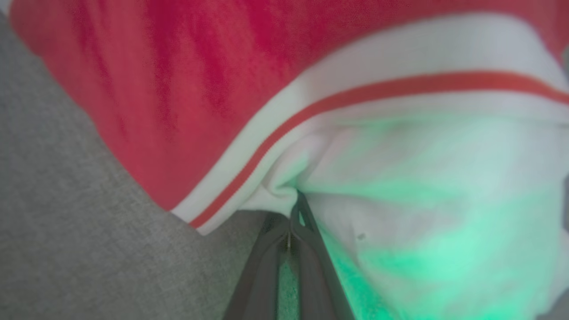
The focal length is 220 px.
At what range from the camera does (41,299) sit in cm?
7.3
